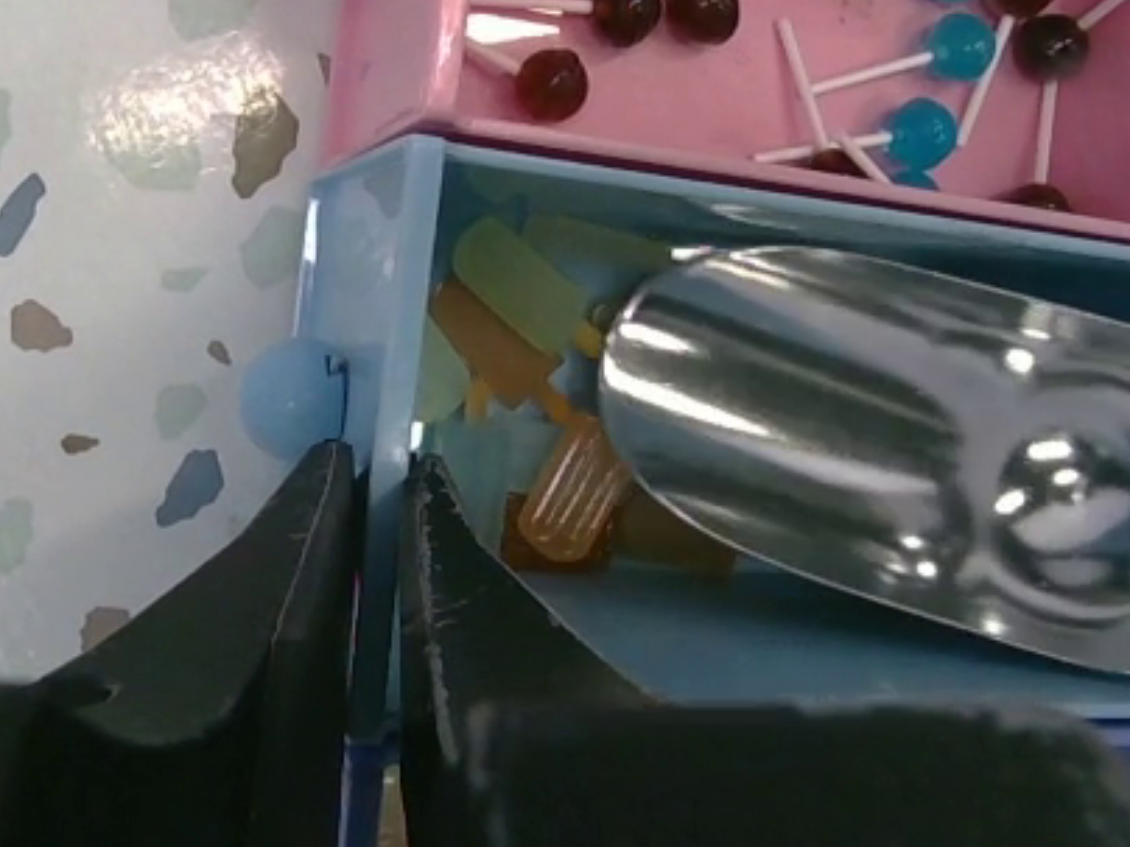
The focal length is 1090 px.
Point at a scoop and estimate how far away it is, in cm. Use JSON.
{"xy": [1050, 479], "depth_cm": 17.7}
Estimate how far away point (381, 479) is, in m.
0.125
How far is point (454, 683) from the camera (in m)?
0.073
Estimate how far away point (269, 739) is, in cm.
7.4
